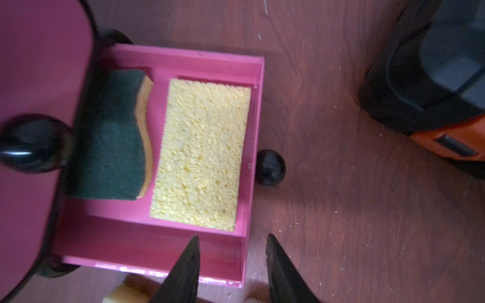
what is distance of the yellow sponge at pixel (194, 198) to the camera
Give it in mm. 153 mm
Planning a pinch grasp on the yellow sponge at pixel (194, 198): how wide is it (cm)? 7.5 cm
